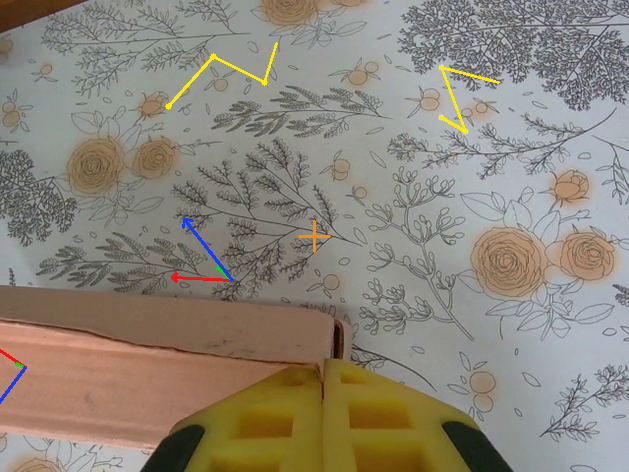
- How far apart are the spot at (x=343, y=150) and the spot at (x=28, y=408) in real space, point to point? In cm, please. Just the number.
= 18.8
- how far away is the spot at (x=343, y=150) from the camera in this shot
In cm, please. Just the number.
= 23.3
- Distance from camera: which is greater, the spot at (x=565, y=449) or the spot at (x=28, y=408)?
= spot at (x=565, y=449)
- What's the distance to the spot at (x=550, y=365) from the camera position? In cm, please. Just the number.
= 19.6
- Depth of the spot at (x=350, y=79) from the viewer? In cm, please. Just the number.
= 24.2
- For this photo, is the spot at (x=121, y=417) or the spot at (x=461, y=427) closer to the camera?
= spot at (x=461, y=427)
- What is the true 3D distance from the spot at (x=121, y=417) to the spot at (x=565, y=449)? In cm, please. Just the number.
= 20.2
